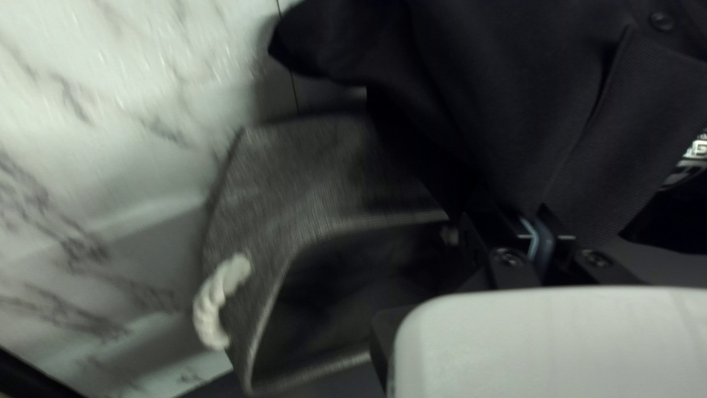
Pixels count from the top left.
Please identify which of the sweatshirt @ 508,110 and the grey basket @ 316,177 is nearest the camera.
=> sweatshirt
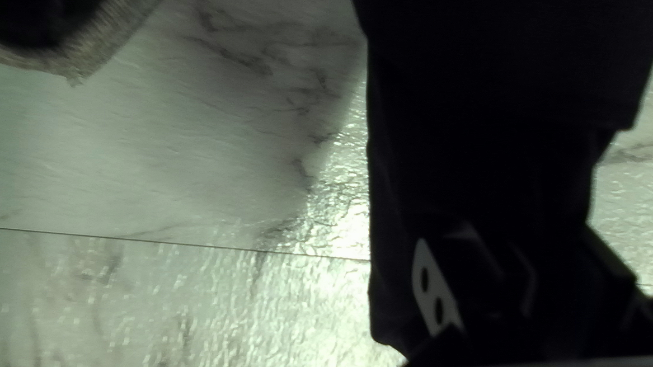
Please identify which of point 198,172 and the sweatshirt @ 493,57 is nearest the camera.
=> sweatshirt @ 493,57
